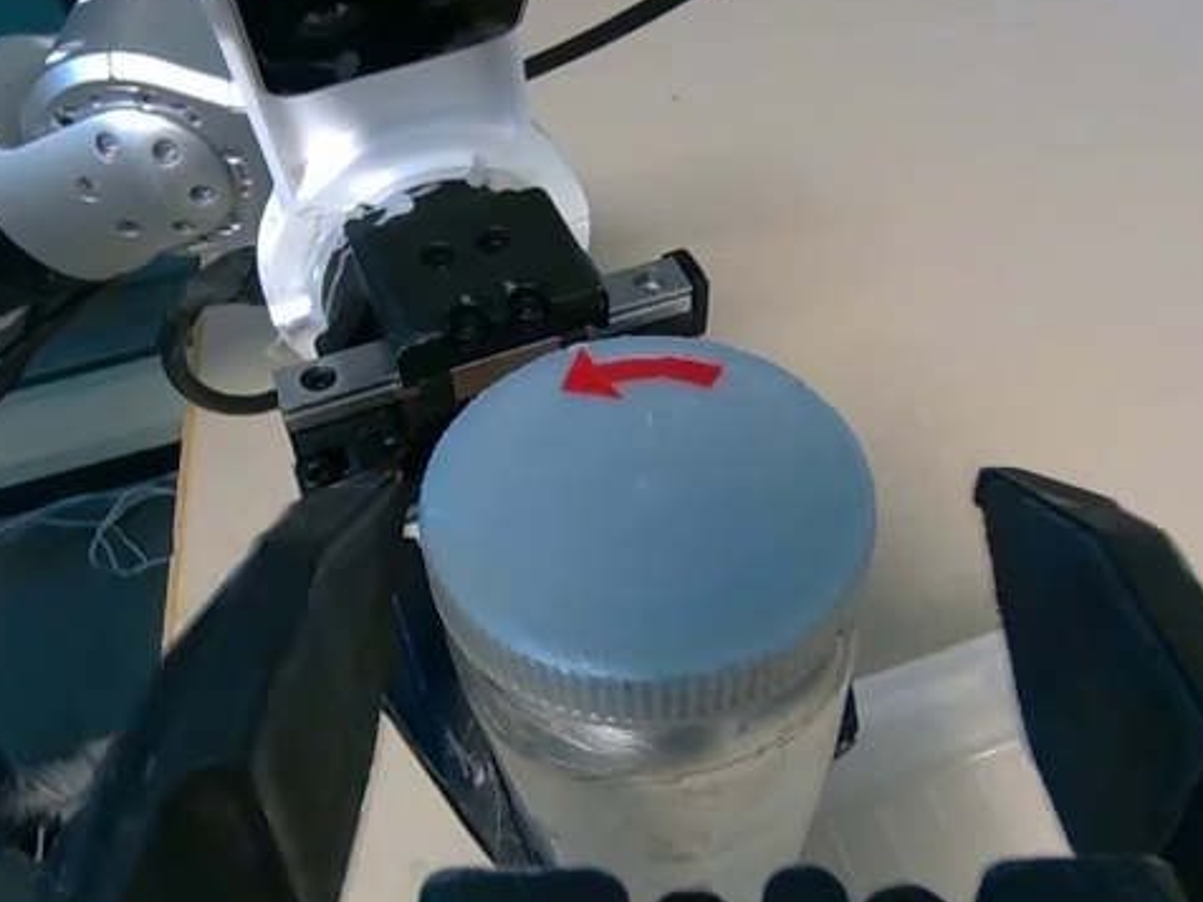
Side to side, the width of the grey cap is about 5.0cm.
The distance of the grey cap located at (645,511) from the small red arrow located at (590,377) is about 2.3cm.
